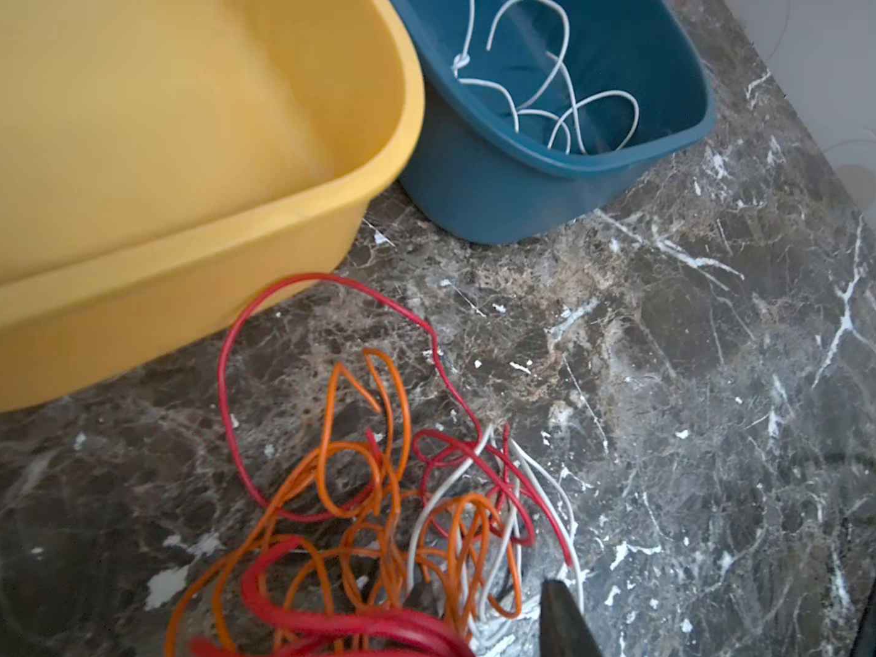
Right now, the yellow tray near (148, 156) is 17 cm from the gripper tips.
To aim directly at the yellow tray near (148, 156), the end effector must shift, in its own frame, up.
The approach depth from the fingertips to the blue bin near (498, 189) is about 10 cm.
